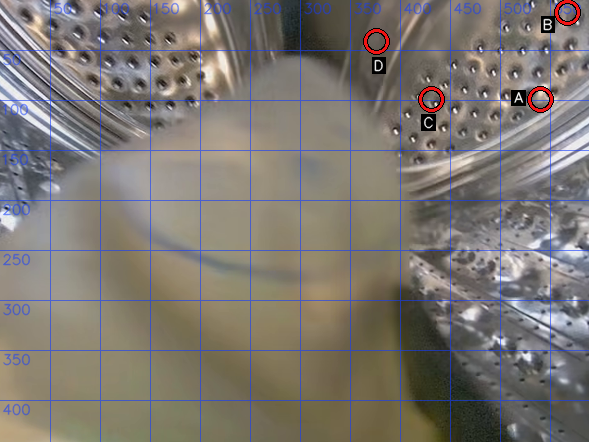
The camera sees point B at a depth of 217 mm.
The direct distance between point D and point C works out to 54 mm.
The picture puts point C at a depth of 264 mm.
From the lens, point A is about 244 mm away.
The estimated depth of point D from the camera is 242 mm.
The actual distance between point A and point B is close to 49 mm.
